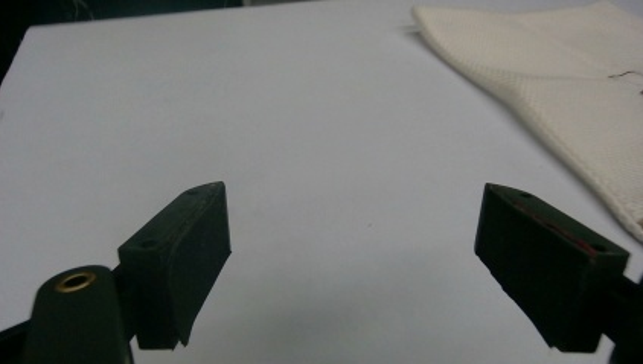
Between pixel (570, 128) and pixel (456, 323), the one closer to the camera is pixel (456, 323).
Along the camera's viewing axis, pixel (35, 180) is 193 millimetres out.
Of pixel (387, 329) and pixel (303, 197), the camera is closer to pixel (387, 329).
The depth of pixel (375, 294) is 155 millimetres.
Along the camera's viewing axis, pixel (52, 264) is 157 millimetres out.
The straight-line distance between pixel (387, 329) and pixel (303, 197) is 84 millimetres.
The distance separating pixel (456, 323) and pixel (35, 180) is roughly 242 millimetres.
